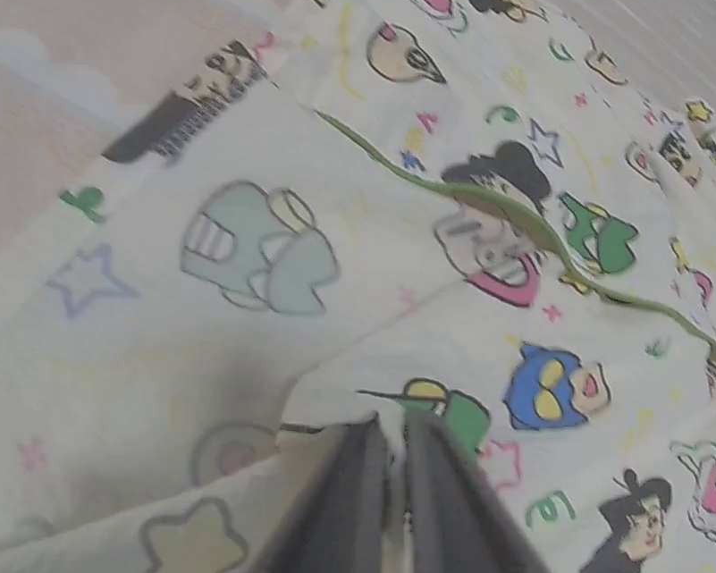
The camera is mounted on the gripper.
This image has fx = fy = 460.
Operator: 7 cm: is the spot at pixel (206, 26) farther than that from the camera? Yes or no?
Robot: Yes
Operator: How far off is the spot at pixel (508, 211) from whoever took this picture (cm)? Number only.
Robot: 17.7
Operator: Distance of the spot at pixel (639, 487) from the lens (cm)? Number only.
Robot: 16.4
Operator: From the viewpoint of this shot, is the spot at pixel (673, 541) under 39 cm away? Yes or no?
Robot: Yes
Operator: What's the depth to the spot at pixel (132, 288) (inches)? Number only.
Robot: 4.6
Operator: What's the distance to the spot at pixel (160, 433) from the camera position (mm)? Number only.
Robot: 111
